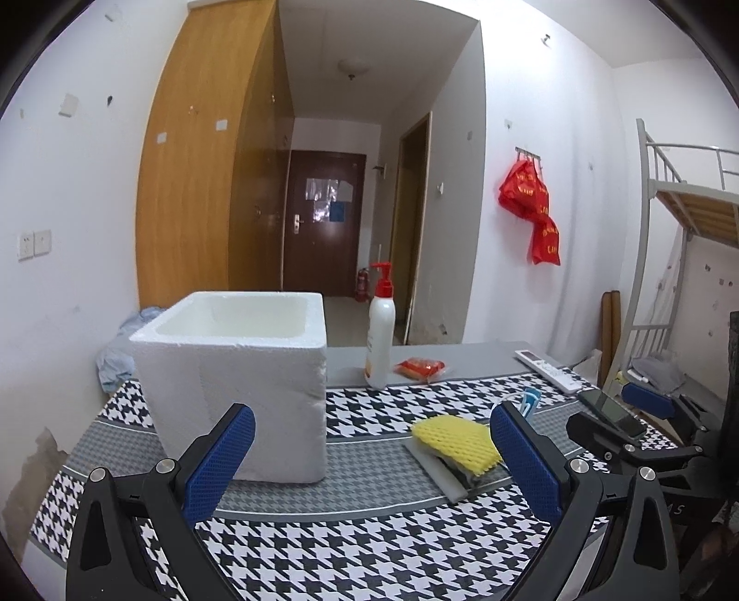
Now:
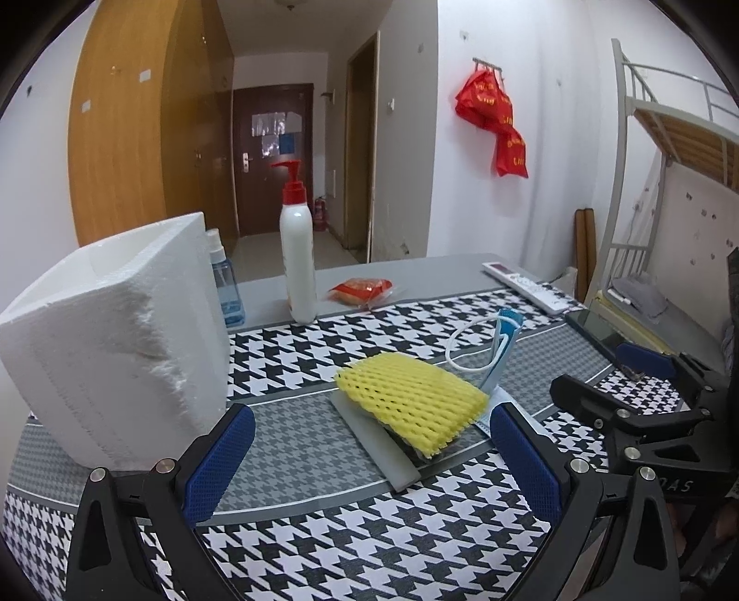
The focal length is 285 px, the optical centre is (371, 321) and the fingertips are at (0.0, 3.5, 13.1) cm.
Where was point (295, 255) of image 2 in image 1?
[382, 337]
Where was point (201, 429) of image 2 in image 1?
[323, 452]
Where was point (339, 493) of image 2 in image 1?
[413, 503]
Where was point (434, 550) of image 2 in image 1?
[476, 541]
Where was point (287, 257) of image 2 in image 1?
[374, 337]
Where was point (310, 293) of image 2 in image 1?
[386, 366]
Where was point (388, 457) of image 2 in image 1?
[446, 482]
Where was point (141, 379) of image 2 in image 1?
[302, 410]
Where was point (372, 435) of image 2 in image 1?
[436, 467]
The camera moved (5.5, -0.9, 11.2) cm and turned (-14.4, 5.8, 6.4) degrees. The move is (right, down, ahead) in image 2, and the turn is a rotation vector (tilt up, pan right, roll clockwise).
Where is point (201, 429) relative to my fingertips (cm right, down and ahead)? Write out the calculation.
Match in image 1: (323, 452)
Lens distortion: too large to triangulate
Estimated depth ≈ 16.0 cm
Right of the camera ≈ -11.6 cm
Down from the camera ≈ 7.4 cm
From the fingertips = (right, down, depth) - fingertips = (-11.6, 7.4, 16.0) - (0.0, 3.5, 13.1) = (-11.6, 3.9, 2.9) cm
Between the fingers? no
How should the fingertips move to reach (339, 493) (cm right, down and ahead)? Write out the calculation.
Match in image 1: (413, 503)
Lens distortion: too large to triangulate
Estimated depth ≈ 17.5 cm
Right of the camera ≈ -2.3 cm
Down from the camera ≈ 12.2 cm
From the fingertips = (right, down, depth) - fingertips = (-2.3, 12.2, 17.5) - (0.0, 3.5, 13.1) = (-2.3, 8.7, 4.4) cm
Between the fingers? no
